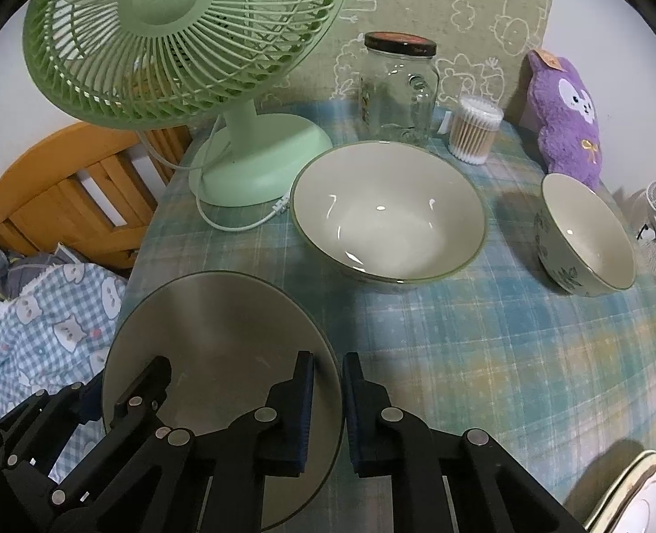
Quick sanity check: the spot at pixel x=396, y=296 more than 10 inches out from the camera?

No.

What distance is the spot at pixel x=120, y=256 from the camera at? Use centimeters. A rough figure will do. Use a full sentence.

The depth of the spot at pixel x=120, y=256 is 60 centimeters.

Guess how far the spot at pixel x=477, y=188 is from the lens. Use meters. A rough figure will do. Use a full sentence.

The camera is separated from the spot at pixel x=477, y=188 by 0.27 meters.

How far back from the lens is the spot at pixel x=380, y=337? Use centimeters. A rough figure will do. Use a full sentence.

From the viewpoint of this photo, the spot at pixel x=380, y=337 is 19 centimeters away.

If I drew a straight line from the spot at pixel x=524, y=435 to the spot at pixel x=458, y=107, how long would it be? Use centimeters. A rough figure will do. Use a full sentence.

A straight line from the spot at pixel x=524, y=435 to the spot at pixel x=458, y=107 would be 33 centimeters long.

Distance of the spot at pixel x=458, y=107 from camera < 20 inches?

Yes.

